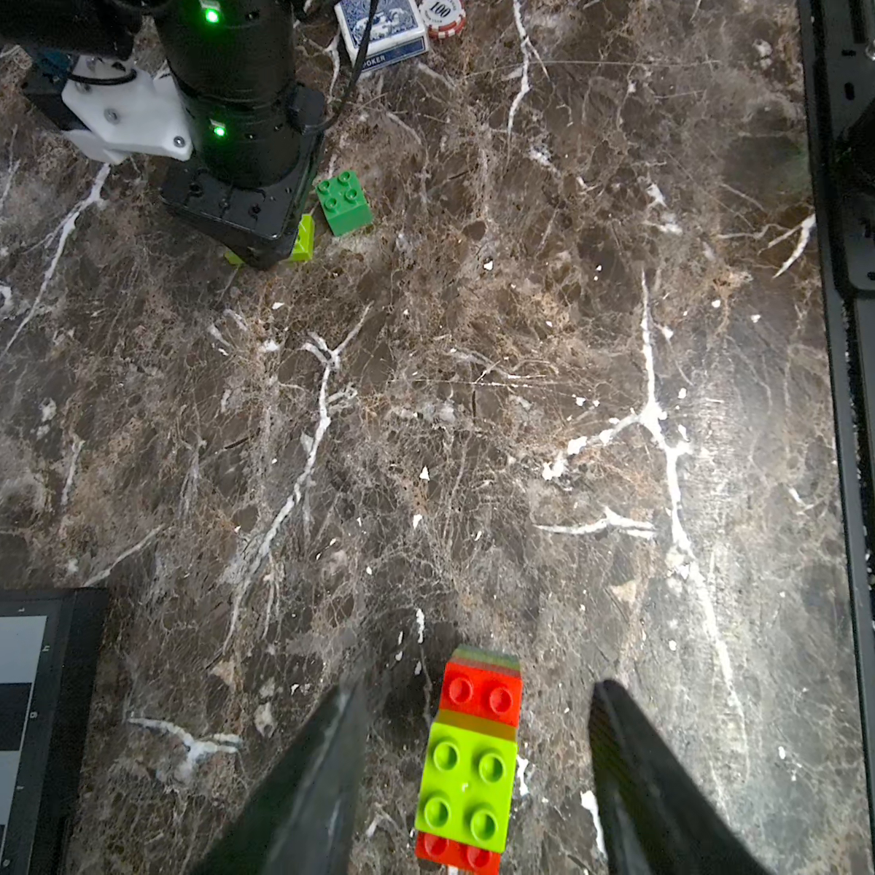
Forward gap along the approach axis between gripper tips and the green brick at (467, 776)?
39mm

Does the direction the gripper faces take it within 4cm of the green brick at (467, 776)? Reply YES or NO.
NO

